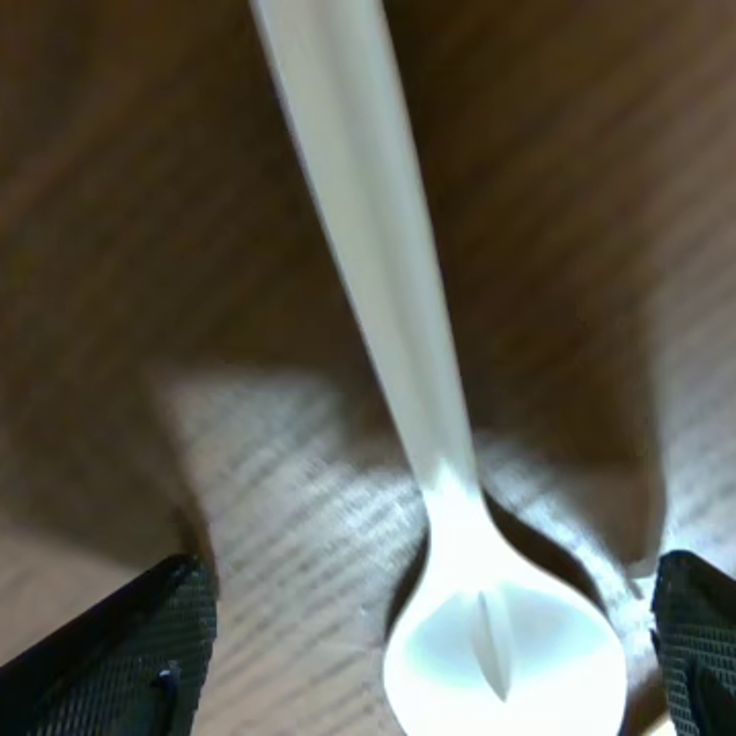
- How big is the gap between the gripper tips and the spoon at x=506, y=663, in centimetres? Leave out the unit.
= 1.9
